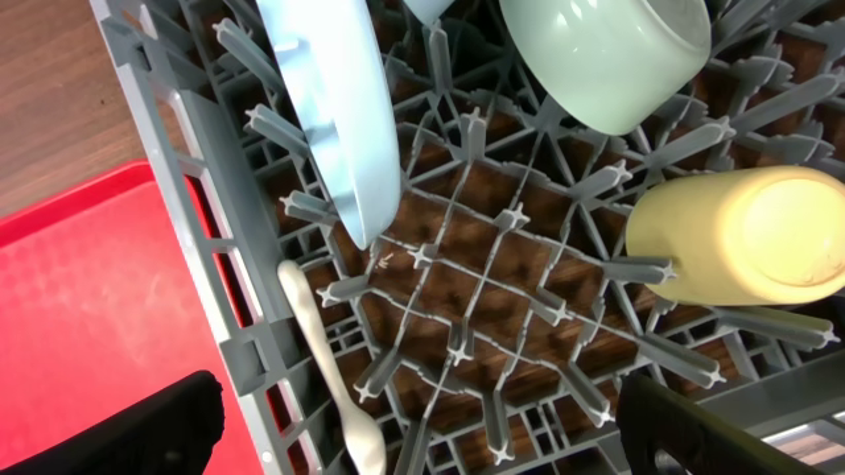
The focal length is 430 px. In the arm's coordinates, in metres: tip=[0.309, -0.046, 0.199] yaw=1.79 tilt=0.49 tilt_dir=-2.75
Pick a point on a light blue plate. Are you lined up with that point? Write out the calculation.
Light blue plate: at (336, 107)
Spot straight below the gripper: (448, 301)
Error right in the picture ≈ -0.027 m
Error up in the picture ≈ 0.075 m
Picture right, in the arm's axes = (cos(yaw), sin(yaw)) = (cos(1.79), sin(1.79)) = (-0.217, 0.976)
Picture up, in the arm's axes = (-sin(yaw), cos(yaw)) = (-0.976, -0.217)
Move = error right × picture right + error up × picture up = -0.027 × (-0.217, 0.976) + 0.075 × (-0.976, -0.217) = (-0.067, -0.043) m
Target = tip + move = (0.309, -0.046) + (-0.067, -0.043) = (0.242, -0.089) m
Distance to move = √((-0.067)² + (-0.043)²) = 0.080 m
Lined up (within 0.02 m)? 0.080 ≥ 0.02, so no
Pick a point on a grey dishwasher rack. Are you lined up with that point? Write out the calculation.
Grey dishwasher rack: at (454, 264)
Spot straight below the gripper: (448, 301)
Error right in the picture ≈ 0.005 m
Error up in the picture ≈ 0.027 m
Picture right, in the arm's axes = (cos(yaw), sin(yaw)) = (cos(1.79), sin(1.79)) = (-0.217, 0.976)
Picture up, in the arm's axes = (-sin(yaw), cos(yaw)) = (-0.976, -0.217)
Move = error right × picture right + error up × picture up = 0.005 × (-0.217, 0.976) + 0.027 × (-0.976, -0.217) = (-0.027, -0.001) m
Target = tip + move = (0.309, -0.046) + (-0.027, -0.001) = (0.282, -0.047) m
Distance to move = √((-0.027)² + (-0.001)²) = 0.027 m
Lined up (within 0.02 m)? 0.027 ≥ 0.02, so no
